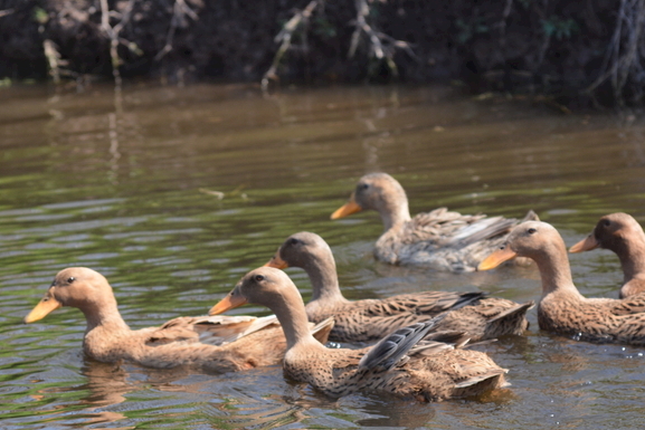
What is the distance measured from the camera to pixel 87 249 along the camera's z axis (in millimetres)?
18009

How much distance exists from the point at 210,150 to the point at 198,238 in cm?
685

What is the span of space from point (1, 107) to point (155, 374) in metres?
18.3

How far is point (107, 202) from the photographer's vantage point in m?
21.0

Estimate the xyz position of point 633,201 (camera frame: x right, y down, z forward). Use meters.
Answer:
(2.23, -0.10, 18.95)

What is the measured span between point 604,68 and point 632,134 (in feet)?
11.2

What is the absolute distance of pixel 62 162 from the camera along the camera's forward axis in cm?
2461

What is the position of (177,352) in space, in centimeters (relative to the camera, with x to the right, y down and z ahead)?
(-74, 70, 1345)

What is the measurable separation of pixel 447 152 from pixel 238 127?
4.09m

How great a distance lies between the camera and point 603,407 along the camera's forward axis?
1107cm

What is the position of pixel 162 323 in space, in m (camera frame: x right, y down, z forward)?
(-0.89, 0.60, 14.63)

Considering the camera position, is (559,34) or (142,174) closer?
(142,174)

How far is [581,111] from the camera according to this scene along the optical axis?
26.6m

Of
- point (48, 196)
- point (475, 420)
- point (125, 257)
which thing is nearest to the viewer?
point (475, 420)

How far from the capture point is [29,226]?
64.3ft

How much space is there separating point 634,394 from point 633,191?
27.2 feet

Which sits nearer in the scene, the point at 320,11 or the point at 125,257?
the point at 125,257

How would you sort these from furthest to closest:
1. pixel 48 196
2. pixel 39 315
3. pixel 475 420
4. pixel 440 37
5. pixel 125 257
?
pixel 440 37, pixel 48 196, pixel 125 257, pixel 39 315, pixel 475 420

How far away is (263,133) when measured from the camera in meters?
26.3

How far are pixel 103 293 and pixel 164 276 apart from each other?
7.77ft

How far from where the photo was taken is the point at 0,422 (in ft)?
38.3

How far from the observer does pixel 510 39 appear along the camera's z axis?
30.2 m

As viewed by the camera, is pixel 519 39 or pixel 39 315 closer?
pixel 39 315
